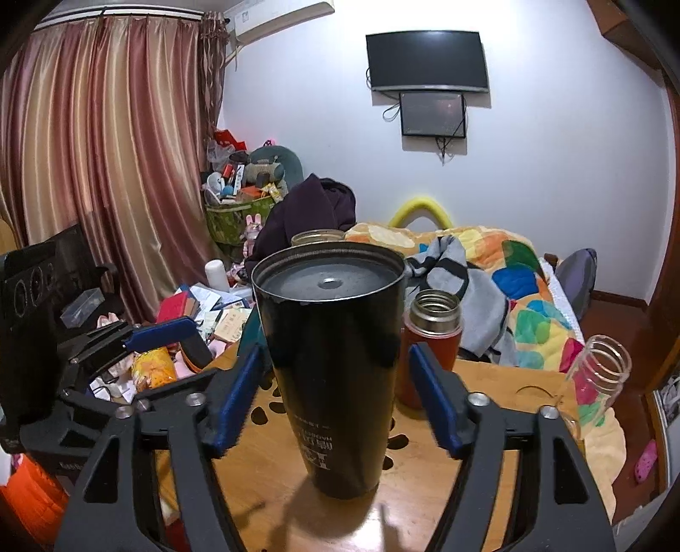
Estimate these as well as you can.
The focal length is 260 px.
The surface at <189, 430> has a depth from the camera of 6 cm.
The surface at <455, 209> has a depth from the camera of 156 cm.
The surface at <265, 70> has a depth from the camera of 154 cm.
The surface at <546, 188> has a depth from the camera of 119 cm.
